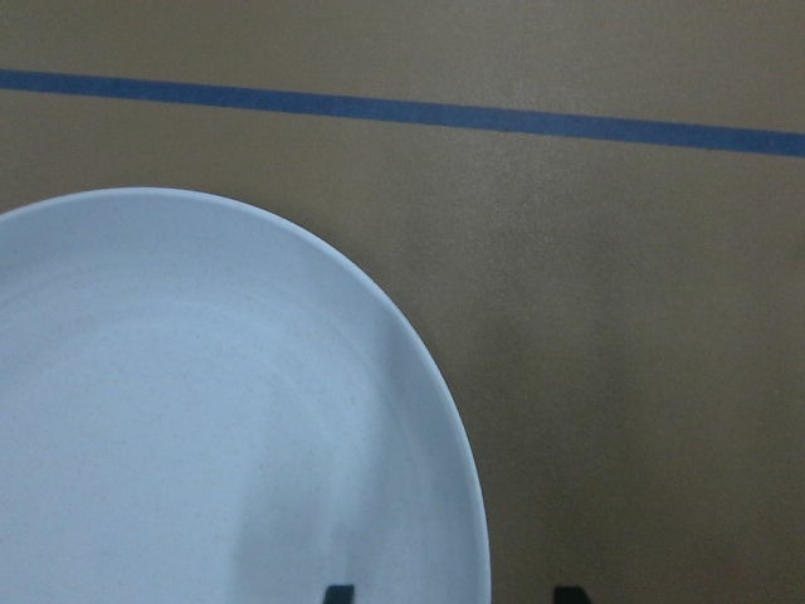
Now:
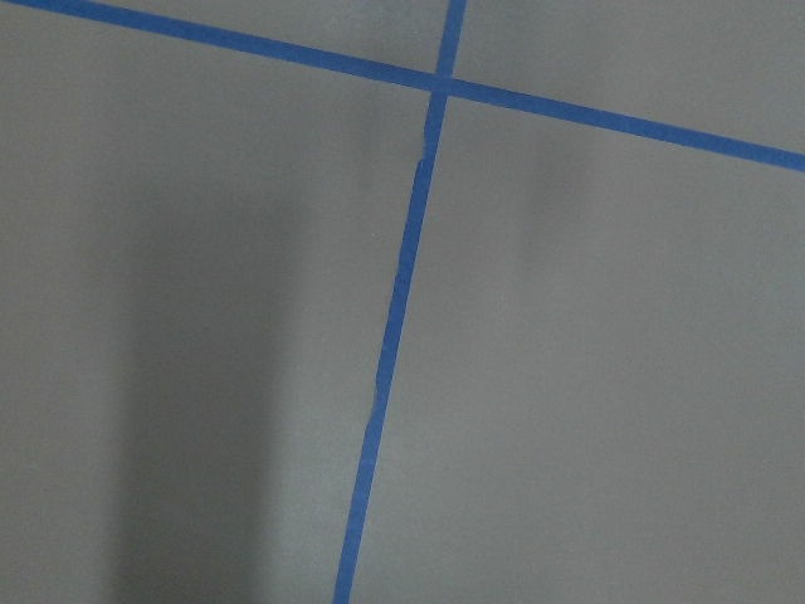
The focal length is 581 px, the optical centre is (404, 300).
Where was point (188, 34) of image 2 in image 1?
[431, 114]
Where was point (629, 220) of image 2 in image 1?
out of view
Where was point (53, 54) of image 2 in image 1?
[242, 154]
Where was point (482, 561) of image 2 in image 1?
out of view
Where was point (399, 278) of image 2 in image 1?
out of view
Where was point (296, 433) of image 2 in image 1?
out of view
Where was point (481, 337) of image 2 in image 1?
out of view
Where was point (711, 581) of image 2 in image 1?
out of view
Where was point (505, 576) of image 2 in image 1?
out of view
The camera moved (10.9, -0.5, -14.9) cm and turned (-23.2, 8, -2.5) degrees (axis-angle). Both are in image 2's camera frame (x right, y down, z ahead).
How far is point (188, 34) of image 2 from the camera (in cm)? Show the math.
In image 1: (431, 114)
Lens distortion: small
Corrected for the turn = (431, 114) rotated by (23.2, -8, 2.5) degrees = (361, -206)
Parallax in y = -206 − 34 = -240 px
Pixels from centre = -206 − 300 = -506 px
Depth = (focal length × move down − pixels from centre × move ahead) ÷ parallax = (581 × (-0.5) − (-506) × (-14.9)) ÷ (-240) = (-290.5 − 7539.4) ÷ (-240) = -7829.9 ÷ (-240) = 32.6 cm
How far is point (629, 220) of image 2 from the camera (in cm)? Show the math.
In image 1: out of view, so can't triangulate
Depth by eye ≈ 35.1 cm
